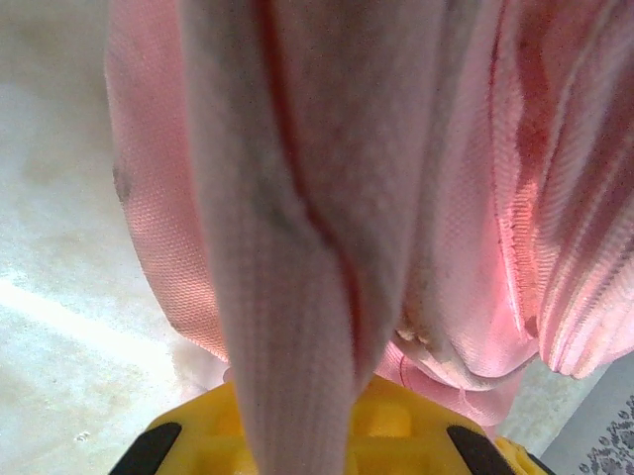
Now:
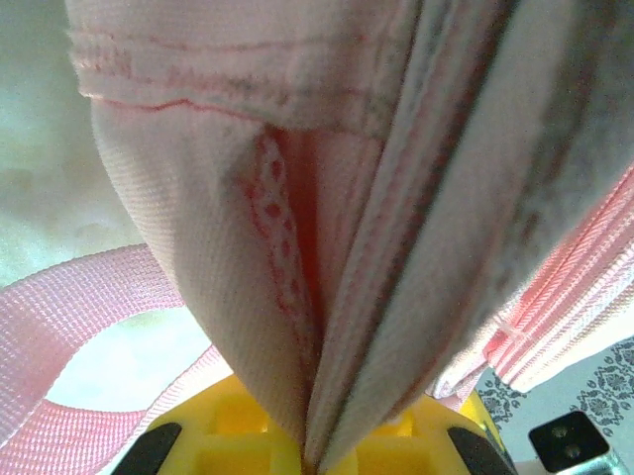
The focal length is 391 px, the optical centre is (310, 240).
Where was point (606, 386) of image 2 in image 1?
out of view
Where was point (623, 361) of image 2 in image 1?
out of view
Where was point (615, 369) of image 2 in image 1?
out of view
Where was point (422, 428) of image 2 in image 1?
on the gripper
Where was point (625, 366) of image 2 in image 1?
out of view
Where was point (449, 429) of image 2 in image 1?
on the gripper
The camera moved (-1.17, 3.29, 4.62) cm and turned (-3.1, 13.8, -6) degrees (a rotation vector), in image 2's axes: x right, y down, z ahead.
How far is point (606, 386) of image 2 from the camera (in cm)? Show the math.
In image 1: out of view, so can't triangulate
Estimated depth ≈ 71.4 cm
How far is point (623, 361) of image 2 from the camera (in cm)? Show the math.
In image 1: out of view, so can't triangulate
Estimated depth ≈ 72.8 cm
